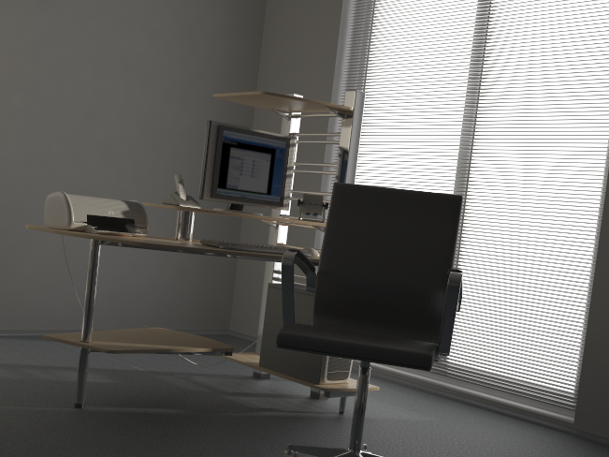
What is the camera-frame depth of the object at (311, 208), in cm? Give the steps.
Edge pixels: (297, 205), (328, 205)
Actual size across the line of sight ≈ 15.5 cm
Size in pixels = 328 - 297 = 31 px
Focal length ≈ 830 px
Depth = focal length * actual size / size in pixels = 830 * 15.5 / 31 = 415.0 cm
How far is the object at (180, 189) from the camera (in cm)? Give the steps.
Edge pixels: (162, 201), (198, 201)
Actual size across the line of sight ≈ 16.9 cm
Size in pixels = 198 - 162 = 36 px
Depth = focal length * actual size / size in pixels = 830 * 16.9 / 36 = 389.6 cm
